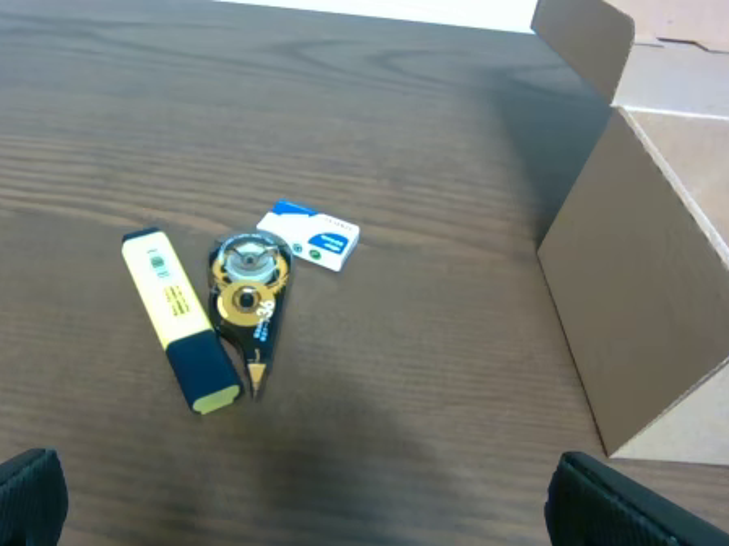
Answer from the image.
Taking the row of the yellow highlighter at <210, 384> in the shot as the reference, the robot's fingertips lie below it.
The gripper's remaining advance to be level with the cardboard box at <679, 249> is 12 cm.
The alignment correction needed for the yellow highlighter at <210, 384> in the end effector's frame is 4 cm left and 7 cm down.
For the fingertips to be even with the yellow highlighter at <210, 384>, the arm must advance 12 cm.
